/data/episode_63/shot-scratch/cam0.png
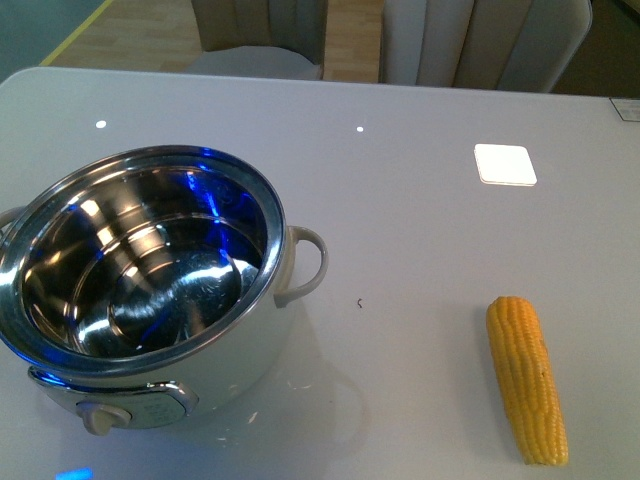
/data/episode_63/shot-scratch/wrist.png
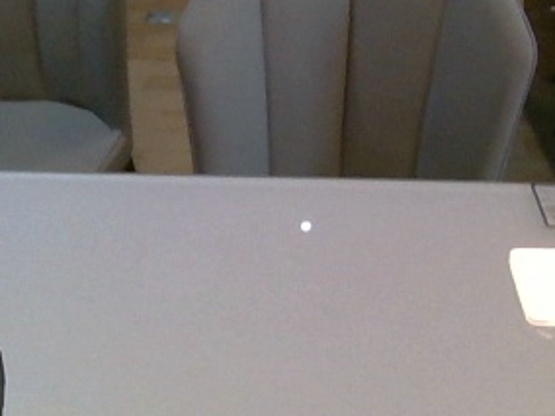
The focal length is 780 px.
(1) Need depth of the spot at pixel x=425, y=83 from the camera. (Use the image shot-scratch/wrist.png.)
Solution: 39.7 in
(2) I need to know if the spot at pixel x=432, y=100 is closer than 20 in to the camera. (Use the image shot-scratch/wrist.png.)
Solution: no
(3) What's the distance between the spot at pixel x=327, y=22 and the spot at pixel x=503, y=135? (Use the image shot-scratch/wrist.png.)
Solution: 10.5 in
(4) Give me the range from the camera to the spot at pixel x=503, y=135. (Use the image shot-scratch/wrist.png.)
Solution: 37.0 in
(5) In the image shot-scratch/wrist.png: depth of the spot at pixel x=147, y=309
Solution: 25.7 in
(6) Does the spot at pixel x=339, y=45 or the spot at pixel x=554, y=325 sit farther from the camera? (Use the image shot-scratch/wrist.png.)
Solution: the spot at pixel x=339, y=45
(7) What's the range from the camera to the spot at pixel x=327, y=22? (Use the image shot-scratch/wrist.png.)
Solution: 39.7 in
